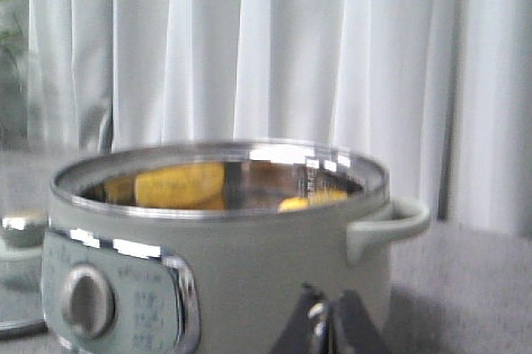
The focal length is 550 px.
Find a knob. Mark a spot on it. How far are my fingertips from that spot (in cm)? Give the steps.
Where the fingertips would meet: at (336, 327), depth: about 11.7 cm
Knob: at (87, 297), depth: about 30.1 cm
Forward = object depth - fingertip depth = 30.1 - 11.7 = 18.4 cm
Right of the fingertips: about -13.4 cm
Down from the fingertips: about 3.3 cm
Total distance = sqrt(forward^2 + right^2 + down^2) = sqrt(18.4^2 + (-13.4)^2 + 3.3^2) = 23.0 cm
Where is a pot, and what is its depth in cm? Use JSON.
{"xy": [183, 248], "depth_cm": 29.0}
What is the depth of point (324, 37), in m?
0.836
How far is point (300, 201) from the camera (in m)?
0.493
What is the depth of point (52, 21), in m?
1.118
